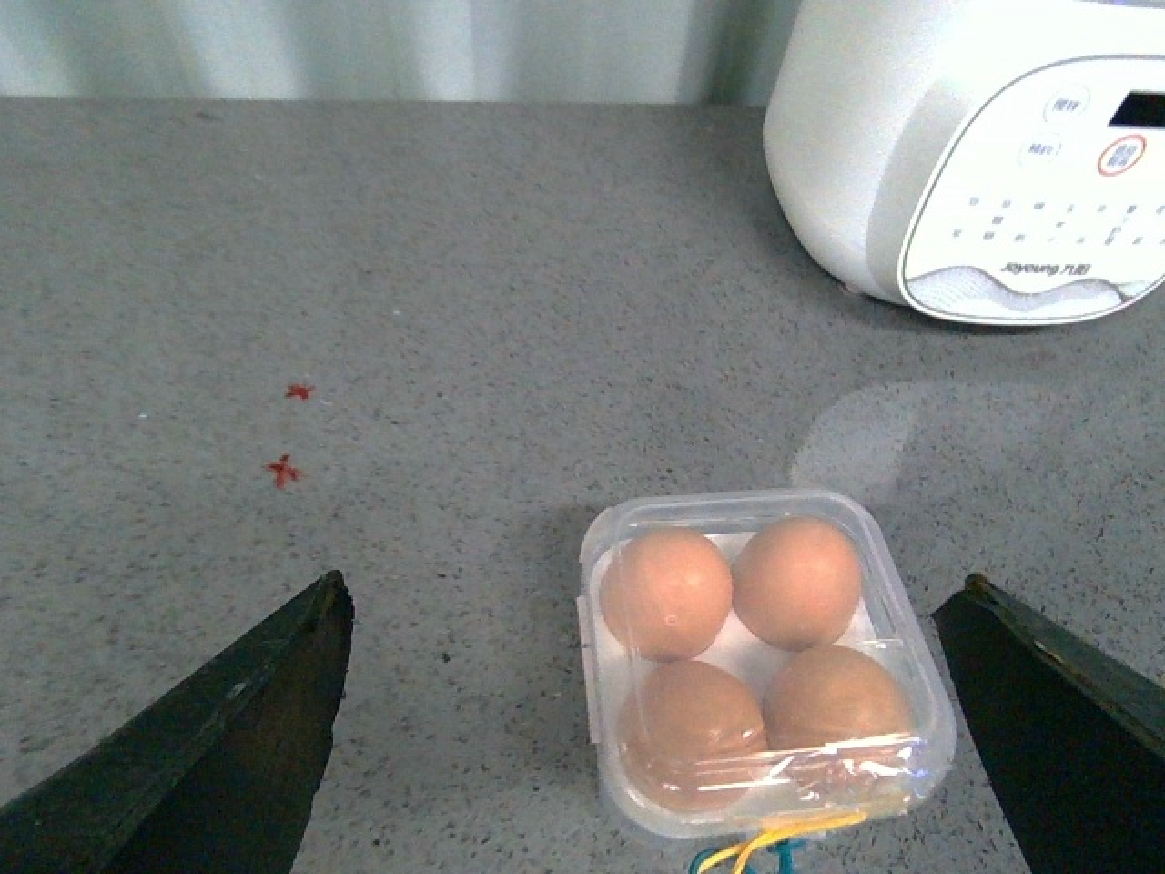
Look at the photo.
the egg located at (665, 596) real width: 4 cm
